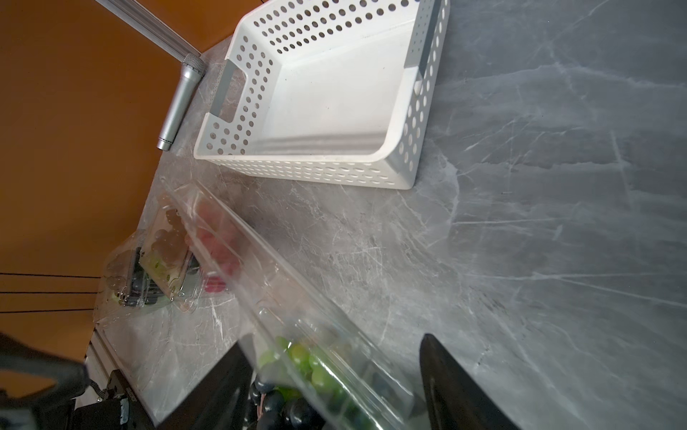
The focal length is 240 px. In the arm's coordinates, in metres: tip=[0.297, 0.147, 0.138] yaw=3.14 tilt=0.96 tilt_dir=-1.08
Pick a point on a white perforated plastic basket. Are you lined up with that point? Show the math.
White perforated plastic basket: pixel (337, 63)
Going straight down, the gripper lands at: (425, 325)
Gap right in the image ~ -0.082 m
Gap up in the image ~ 0.309 m
Image right, in the arm's axes = (cos(yaw), sin(yaw)) = (cos(3.14), sin(3.14)) = (-1.000, 0.002)
Image up, in the arm's axes = (-sin(yaw), cos(yaw)) = (-0.002, -1.000)
Move = gap right * image right + gap up * image up = -0.082 * (-1.000, 0.002) + 0.309 * (-0.002, -1.000) = (0.081, -0.309) m
Target = tip + move = (0.297, 0.147) + (0.081, -0.309) = (0.378, -0.162) m
Distance to move = sqrt(0.081**2 + (-0.309)**2) = 0.319 m
Lined up (within 0.02 m)? 0.319 >= 0.02, so no
